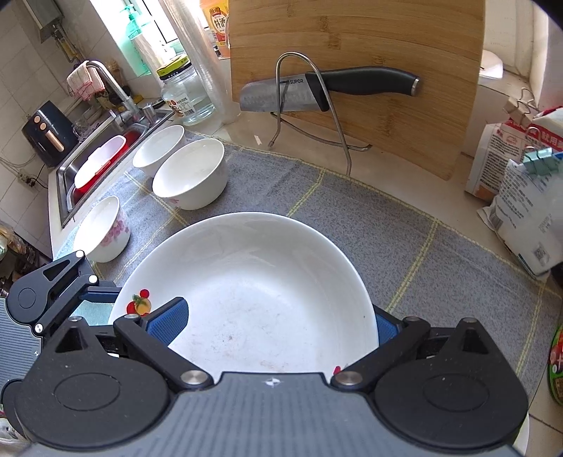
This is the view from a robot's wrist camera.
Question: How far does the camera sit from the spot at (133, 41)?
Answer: Approx. 40 centimetres

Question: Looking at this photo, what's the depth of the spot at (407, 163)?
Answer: Approx. 28 centimetres

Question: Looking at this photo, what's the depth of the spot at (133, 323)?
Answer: Approx. 8 centimetres

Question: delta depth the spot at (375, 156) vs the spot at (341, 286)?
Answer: Approx. 17 centimetres

